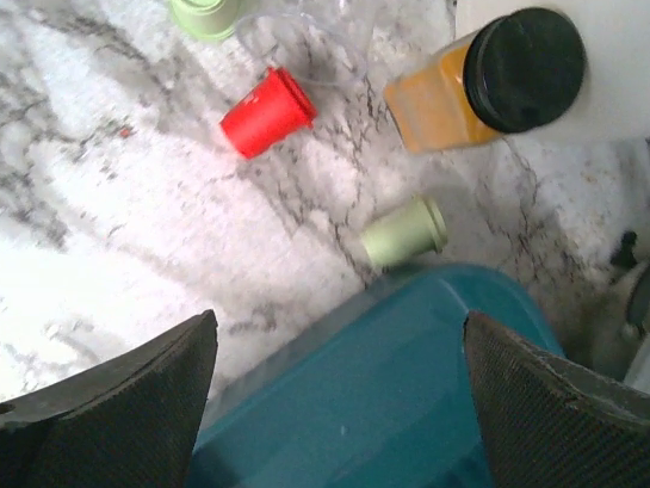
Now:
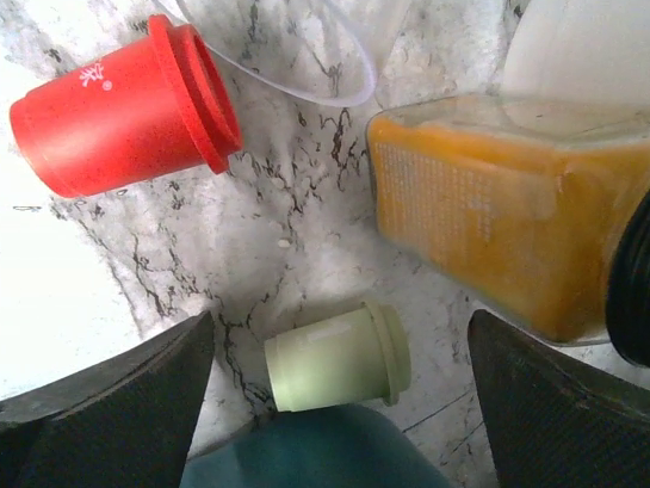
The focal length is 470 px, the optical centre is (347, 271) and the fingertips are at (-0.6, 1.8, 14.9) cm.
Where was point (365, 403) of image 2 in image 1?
[426, 256]
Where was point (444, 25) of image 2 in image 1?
[412, 26]
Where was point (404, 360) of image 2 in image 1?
[441, 225]
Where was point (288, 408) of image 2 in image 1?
[381, 269]
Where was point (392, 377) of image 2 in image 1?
[435, 236]
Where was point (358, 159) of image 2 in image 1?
[384, 113]
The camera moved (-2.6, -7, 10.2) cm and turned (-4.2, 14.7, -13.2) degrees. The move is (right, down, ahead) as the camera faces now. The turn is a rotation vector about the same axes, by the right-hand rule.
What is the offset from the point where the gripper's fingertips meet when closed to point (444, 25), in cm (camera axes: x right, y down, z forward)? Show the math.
Same point in image 1: (412, 26)
Lens distortion: small
Corrected for the turn = (412, 26) rotated by (4.2, -14.7, 13.2) degrees = (352, -6)
Shift in x = 352 - 444 = -92 px
Pixels from centre = 352 - 347 = 5 px
Depth = (focal length * move right - pixels from centre * move ahead) / shift = (470 * (-2.6) - 5 * 10.2) / (-92) = (-1222 - 51) / (-92) = -1273 / (-92) = 13.8 cm
Right of the camera = (x - centre x) * depth / focal length = (444 - 347) * 13.8 / 470 = 2.8 cm
Down from the camera = (y - centre y) * depth / focal length = (25 - 271) * 13.8 / 470 = -7.2 cm
Offset = (right, down, depth) - fingertips = (2.8, -7.2, 13.8) - (-0.6, 1.8, 14.9) = (3.4, -9.0, -1.1) cm
Would closing now pinch that exact spot? no
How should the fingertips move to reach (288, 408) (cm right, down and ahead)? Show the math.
Same point in image 1: (381, 269)
Lens distortion: small
Corrected for the turn = (381, 269) rotated by (4.2, -14.7, 13.2) degrees = (264, 228)
Shift in y = 228 - 408 = -180 px
Pixels from centre = 228 - 271 = -43 px
Depth = (focal length * move down - pixels from centre * move ahead) / shift = (470 * (-7) - (-43) * 10.2) / (-180) = (-3290 - (-438.6)) / (-180) = -2851.4 / (-180) = 15.8 cm
Right of the camera = (x - centre x) * depth / focal length = (288 - 347) * 15.8 / 470 = -2.0 cm
Down from the camera = (y - centre y) * depth / focal length = (408 - 271) * 15.8 / 470 = 4.6 cm
Offset = (right, down, depth) - fingertips = (-2.0, 4.6, 15.8) - (-0.6, 1.8, 14.9) = (-1.4, 2.8, 0.9) cm
Would closing now pinch that exact spot? no
